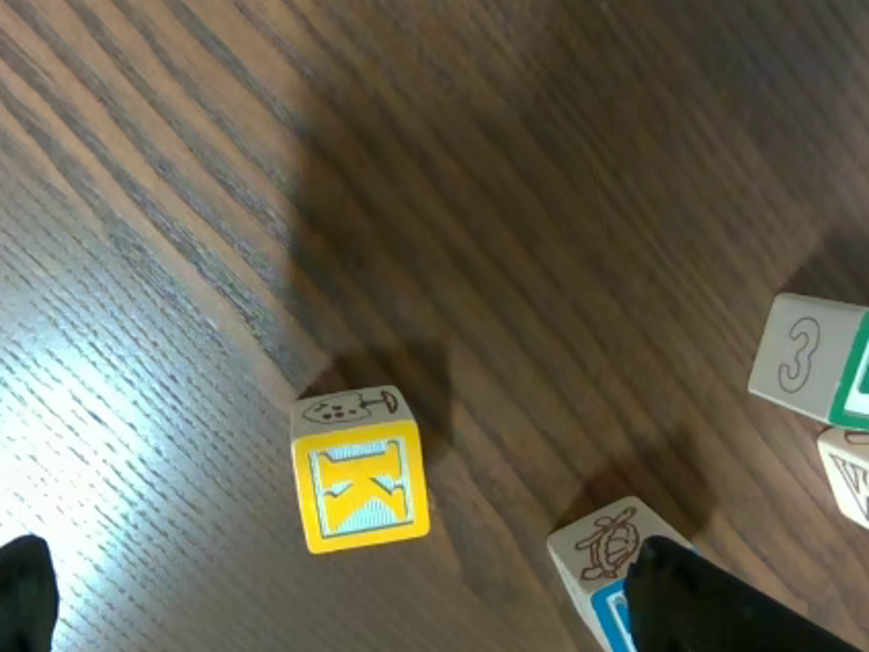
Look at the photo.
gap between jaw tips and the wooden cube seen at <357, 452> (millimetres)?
60
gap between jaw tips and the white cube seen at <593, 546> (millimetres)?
116
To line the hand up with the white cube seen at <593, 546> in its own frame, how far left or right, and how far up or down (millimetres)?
right: 72, down: 59
